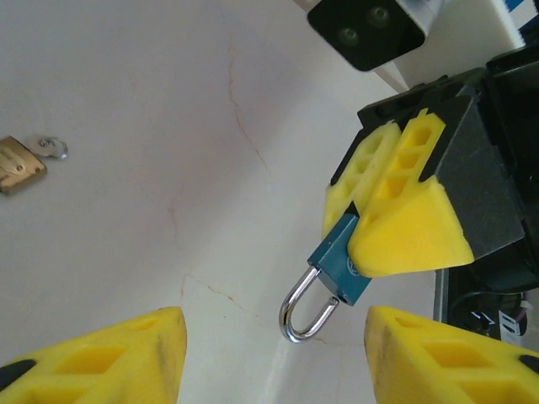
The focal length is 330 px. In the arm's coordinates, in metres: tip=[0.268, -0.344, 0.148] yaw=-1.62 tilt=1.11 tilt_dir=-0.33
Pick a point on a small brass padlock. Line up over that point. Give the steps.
Small brass padlock: pixel (21, 168)
Where the gripper would land: (164, 373)
Gap right in the picture ~ -0.104 m
Gap up in the picture ~ 0.099 m
Picture right, in the arm's axes = (cos(yaw), sin(yaw)) = (cos(-1.62), sin(-1.62)) = (-0.049, -0.999)
Picture up, in the arm's axes = (-sin(yaw), cos(yaw)) = (0.999, -0.049)
Move = gap right * picture right + gap up * picture up = -0.104 * (-0.049, -0.999) + 0.099 * (0.999, -0.049) = (0.104, 0.099) m
Goal = tip + move = (0.268, -0.344) + (0.104, 0.099) = (0.372, -0.245) m
Distance to move = sqrt(0.104**2 + 0.099**2) = 0.144 m
Already lined up (within 0.02 m)? 0.144 >= 0.02, so no
